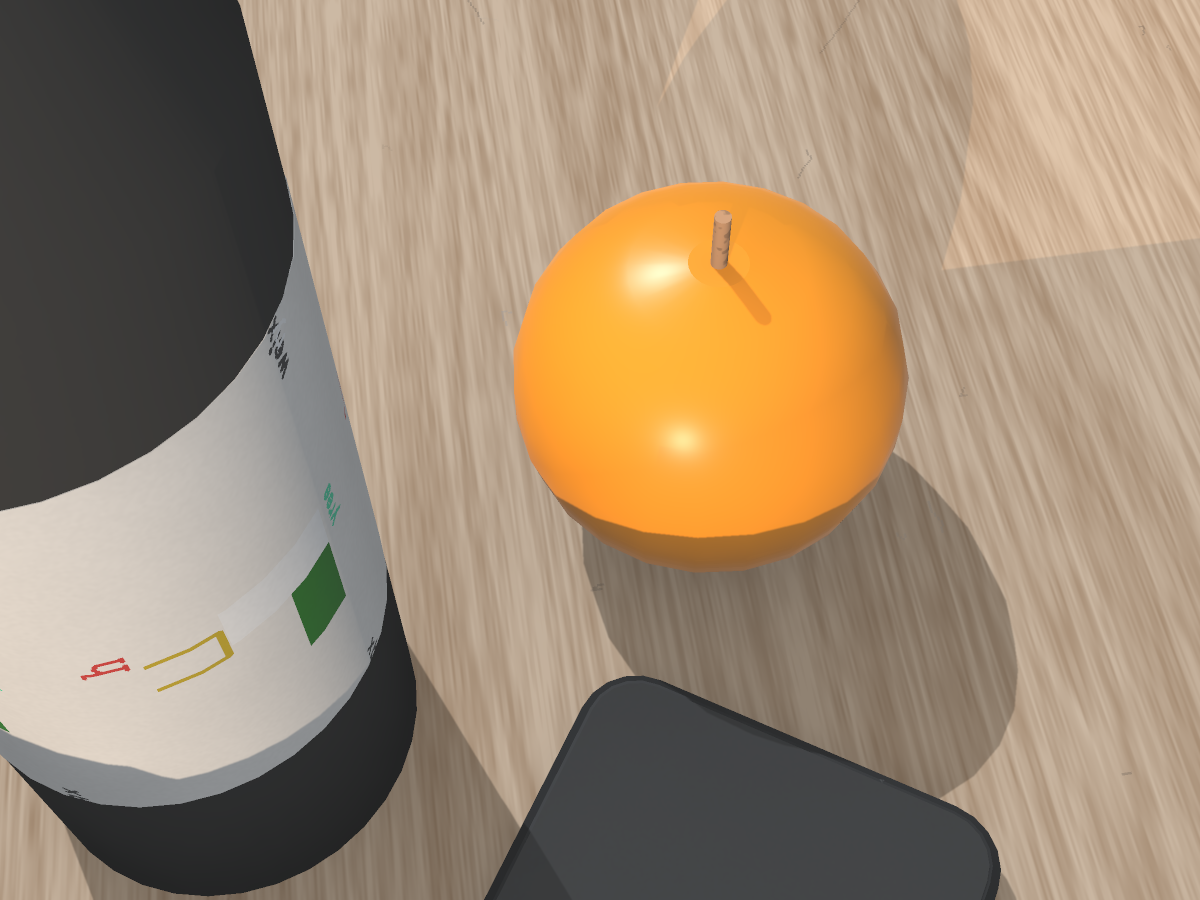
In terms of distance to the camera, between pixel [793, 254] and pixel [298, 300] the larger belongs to pixel [793, 254].
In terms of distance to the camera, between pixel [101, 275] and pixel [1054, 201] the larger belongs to pixel [1054, 201].
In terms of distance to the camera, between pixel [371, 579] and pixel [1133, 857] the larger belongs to pixel [1133, 857].
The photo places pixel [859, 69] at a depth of 33 cm.
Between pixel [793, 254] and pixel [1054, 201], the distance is 10 cm.
